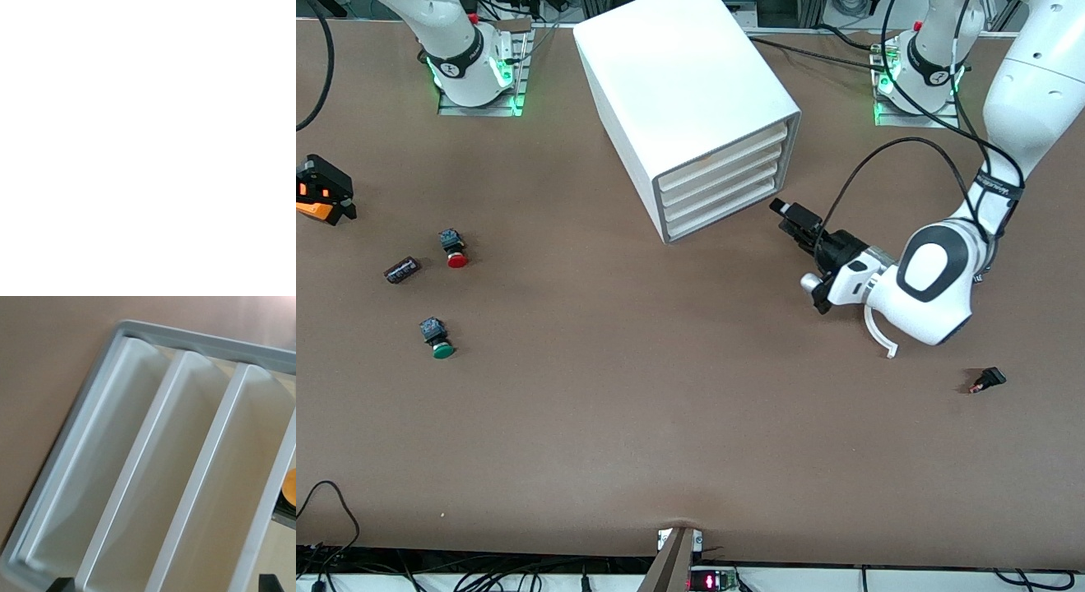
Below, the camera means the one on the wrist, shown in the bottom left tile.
[request] I'd like the distance from the camera to the drawer fronts at (197, 505). Roughly is fine. Don't use digits.
[reply] Three hundred fourteen millimetres
[request] How far away does the spot at pixel (45, 420) sit from the point where this was shot? Roughly is fine. Don't use digits.
[reply] Three hundred fifty-six millimetres
[request] I want to know how far the spot at pixel (184, 344) is from the camera. Roughly is fine. Don't use digits.
[reply] Three hundred sixty-three millimetres
[request] ok so the spot at pixel (147, 317) and the spot at pixel (129, 518), which one is further away from the camera in this shot
[reply] The spot at pixel (147, 317)
[request] Estimate the camera's range to the spot at pixel (112, 471). Roughly is fine. Don't use digits.
[reply] Four hundred twenty-three millimetres
[request] Along the viewing direction, how far away is the spot at pixel (73, 358)? Roughly is fine. Don't use digits.
[reply] Three hundred sixty millimetres
